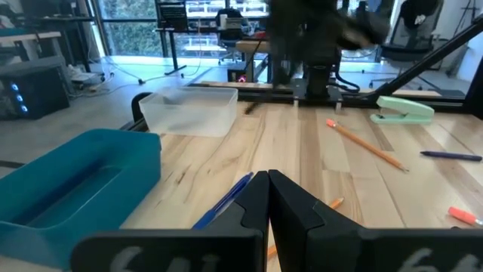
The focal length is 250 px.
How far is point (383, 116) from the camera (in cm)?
54.8
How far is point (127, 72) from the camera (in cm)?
405.9
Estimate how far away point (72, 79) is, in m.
3.18
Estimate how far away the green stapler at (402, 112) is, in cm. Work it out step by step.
Physical size ≈ 5.3 cm
Endpoints: (402, 99), (402, 123)
Size in the image = 123 - 99 = 24 px
Distance = focal length × physical size / size in the image = 250 × 5.3 / 24 = 55.2 cm
